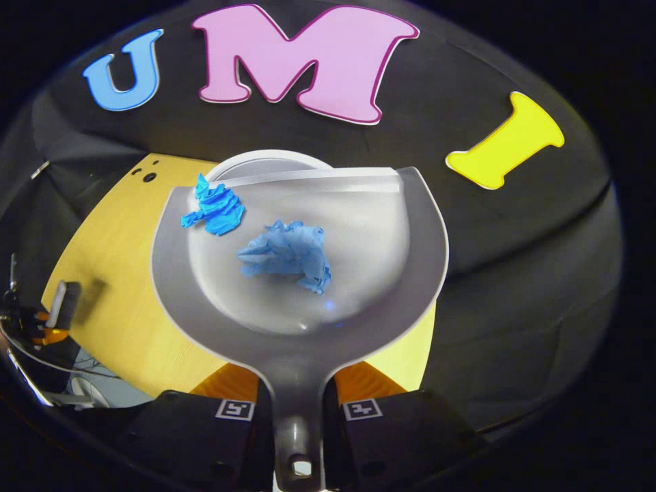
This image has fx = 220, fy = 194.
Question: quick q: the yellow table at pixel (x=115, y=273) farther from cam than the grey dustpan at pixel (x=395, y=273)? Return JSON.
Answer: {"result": true}

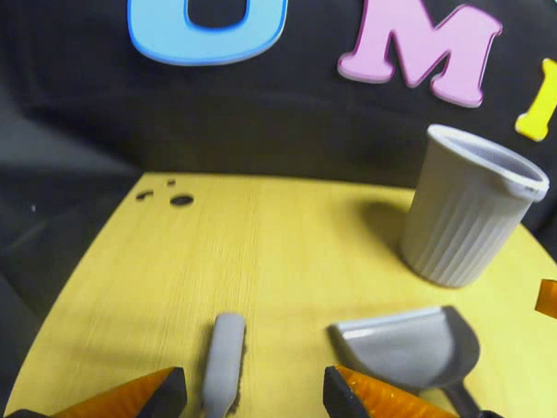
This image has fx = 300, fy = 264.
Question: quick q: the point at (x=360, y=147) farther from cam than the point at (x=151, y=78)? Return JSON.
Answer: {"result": true}

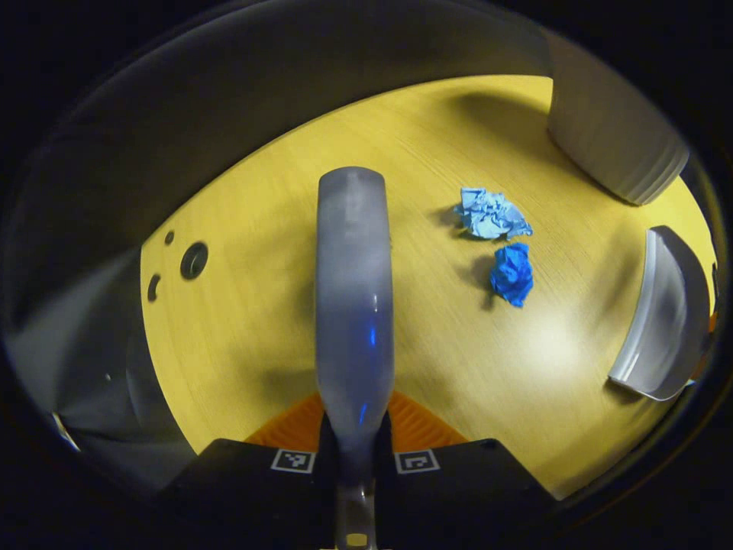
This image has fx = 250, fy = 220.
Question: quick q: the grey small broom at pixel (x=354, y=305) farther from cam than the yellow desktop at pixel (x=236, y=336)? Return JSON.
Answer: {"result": false}

